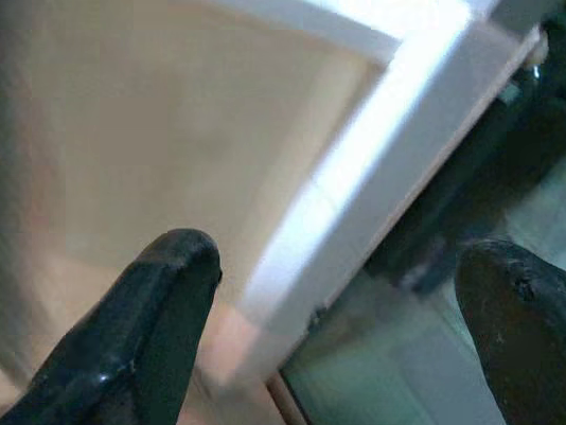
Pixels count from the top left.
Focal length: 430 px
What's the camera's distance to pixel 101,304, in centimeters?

Approx. 7.0 centimeters.

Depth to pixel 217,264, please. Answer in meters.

Approx. 0.104 meters.

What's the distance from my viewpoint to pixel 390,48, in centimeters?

Approx. 48.3 centimeters.

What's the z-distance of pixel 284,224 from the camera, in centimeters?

Approx. 65.9 centimeters.

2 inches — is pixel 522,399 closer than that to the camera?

No.

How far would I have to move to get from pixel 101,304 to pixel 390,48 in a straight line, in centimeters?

Approx. 48.4 centimeters.

